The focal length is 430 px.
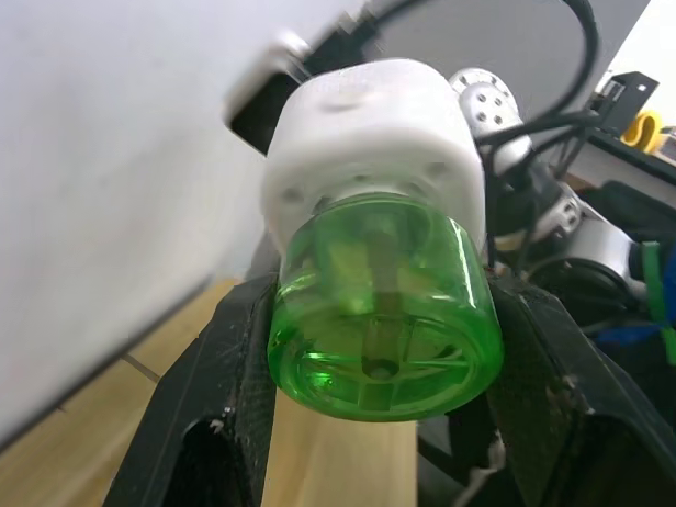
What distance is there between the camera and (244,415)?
2.40 inches

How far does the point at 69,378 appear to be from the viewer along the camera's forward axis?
1.103ft

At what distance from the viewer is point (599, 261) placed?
0.262m

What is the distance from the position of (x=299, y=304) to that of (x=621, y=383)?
0.160 feet

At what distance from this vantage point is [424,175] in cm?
9.1

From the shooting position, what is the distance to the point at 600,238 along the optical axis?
0.892ft

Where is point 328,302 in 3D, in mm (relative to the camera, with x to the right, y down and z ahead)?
(-1, 8, 69)

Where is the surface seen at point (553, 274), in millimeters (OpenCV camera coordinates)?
(137, 14, 272)

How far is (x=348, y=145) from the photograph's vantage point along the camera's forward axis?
88 mm

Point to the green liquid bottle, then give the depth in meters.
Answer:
[383,317], 0.068 meters

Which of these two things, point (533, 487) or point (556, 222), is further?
point (556, 222)

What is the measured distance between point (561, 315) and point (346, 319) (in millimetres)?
36

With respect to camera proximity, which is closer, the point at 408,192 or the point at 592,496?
the point at 592,496

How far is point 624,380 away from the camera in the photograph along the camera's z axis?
0.061m

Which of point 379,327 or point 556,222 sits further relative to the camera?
point 556,222

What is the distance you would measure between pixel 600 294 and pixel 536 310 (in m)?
0.232

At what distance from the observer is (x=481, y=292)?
2.91 inches
